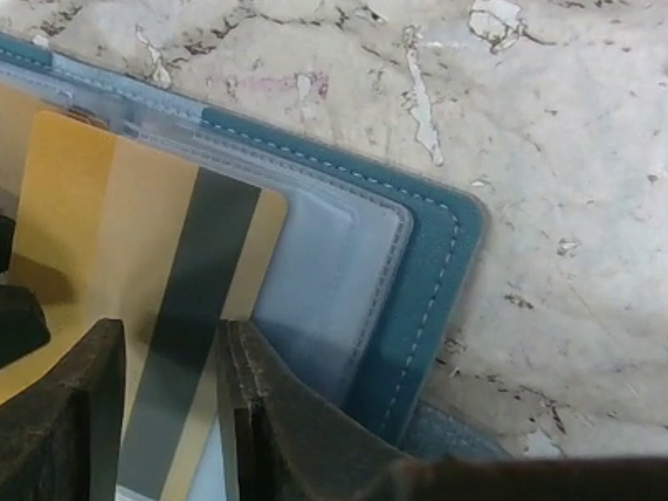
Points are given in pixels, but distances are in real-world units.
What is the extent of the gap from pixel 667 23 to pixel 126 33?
99 millimetres

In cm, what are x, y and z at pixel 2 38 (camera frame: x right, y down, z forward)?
(-7.9, -5.1, 16.0)

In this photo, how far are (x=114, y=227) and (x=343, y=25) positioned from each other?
62 mm

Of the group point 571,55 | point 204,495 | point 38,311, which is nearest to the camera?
point 571,55

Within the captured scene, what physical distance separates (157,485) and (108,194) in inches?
2.83

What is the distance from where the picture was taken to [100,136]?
0.144m

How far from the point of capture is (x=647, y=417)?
0.126m

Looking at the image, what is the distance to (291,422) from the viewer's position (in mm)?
90

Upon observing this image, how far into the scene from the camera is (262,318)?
0.146 m

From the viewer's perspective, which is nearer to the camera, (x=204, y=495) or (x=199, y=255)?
(x=199, y=255)

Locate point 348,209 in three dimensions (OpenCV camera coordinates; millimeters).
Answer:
(2, -8, 135)

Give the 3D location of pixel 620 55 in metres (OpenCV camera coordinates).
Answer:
(0.041, -0.029, 0.114)

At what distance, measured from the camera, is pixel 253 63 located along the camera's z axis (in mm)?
138

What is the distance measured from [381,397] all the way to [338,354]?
0.011 meters

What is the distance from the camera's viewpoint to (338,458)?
0.259 ft

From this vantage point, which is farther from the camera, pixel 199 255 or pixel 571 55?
pixel 199 255

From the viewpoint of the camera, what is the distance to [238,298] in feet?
0.479

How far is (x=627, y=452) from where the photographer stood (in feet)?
0.422

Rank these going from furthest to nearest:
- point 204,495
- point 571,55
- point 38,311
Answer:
1. point 204,495
2. point 38,311
3. point 571,55

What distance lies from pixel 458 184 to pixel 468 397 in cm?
4.0

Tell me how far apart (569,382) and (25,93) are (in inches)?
4.94

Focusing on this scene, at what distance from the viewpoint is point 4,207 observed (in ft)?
0.526

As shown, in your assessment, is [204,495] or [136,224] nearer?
[136,224]
